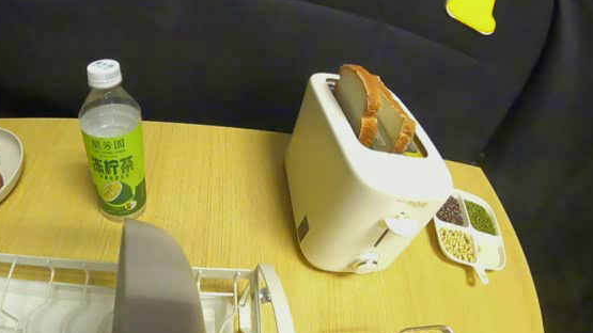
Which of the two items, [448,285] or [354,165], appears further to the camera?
[448,285]

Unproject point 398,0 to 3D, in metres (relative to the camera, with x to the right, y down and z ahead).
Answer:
(0.208, -0.327, 0.528)

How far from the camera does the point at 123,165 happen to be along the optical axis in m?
0.30

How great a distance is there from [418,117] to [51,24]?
0.71 m

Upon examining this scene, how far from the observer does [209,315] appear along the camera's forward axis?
0.30m

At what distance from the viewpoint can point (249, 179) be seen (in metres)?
0.49

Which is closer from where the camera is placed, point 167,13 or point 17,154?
point 17,154

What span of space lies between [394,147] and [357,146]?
0.06 metres

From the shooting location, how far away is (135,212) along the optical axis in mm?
363

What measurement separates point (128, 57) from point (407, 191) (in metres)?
0.44

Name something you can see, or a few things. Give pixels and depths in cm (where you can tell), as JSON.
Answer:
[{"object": "grey plate", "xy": [161, 331]}, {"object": "wooden table", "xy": [218, 180], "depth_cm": 47.0}]

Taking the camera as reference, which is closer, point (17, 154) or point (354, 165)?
point (354, 165)

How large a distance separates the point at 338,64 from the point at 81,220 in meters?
0.49

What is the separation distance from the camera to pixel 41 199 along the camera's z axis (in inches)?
13.55

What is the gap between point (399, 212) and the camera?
0.31m

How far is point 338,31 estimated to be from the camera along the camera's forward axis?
54.6cm

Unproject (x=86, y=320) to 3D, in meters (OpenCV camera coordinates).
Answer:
(-0.183, 0.162, 0.246)

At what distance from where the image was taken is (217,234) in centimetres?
39.5
